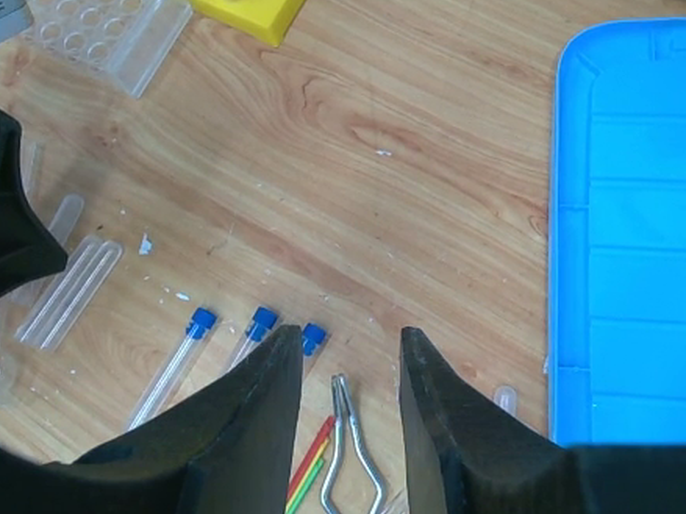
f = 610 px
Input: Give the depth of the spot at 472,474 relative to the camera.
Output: Maybe 2.4 inches.
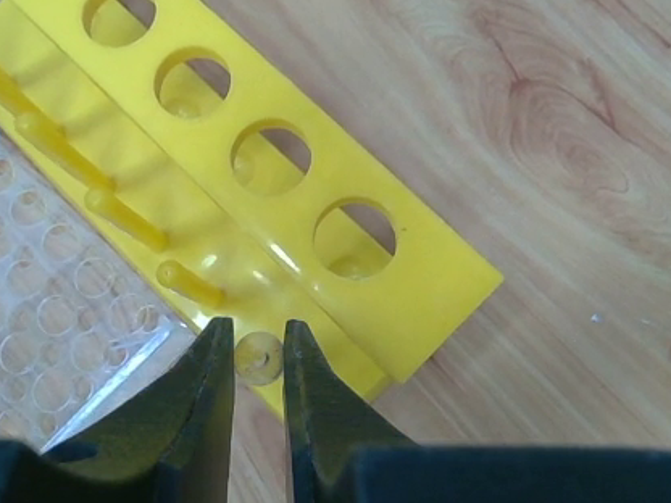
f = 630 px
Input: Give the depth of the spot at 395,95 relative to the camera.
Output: Maybe 10.7 inches.
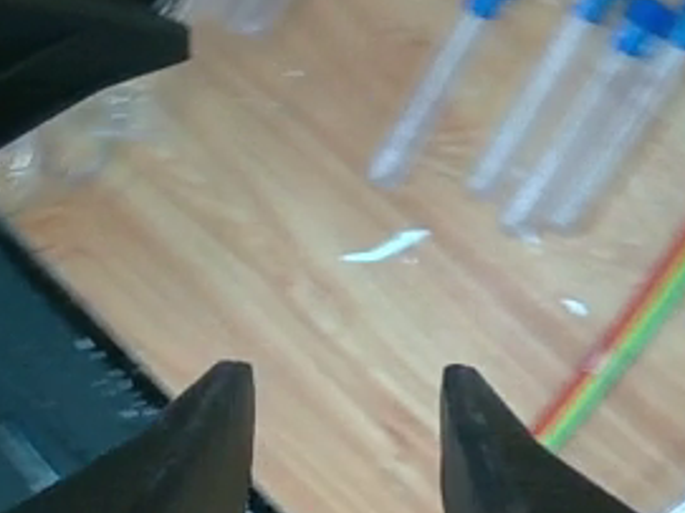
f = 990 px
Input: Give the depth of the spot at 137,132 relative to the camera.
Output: Maybe 16.0 inches.
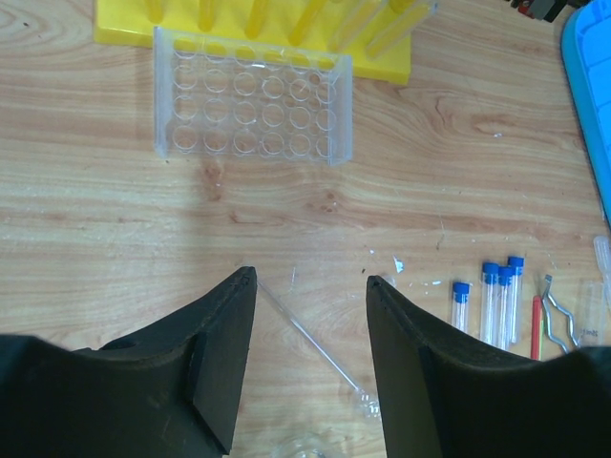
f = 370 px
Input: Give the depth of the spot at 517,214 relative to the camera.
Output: Maybe 14.1 inches.
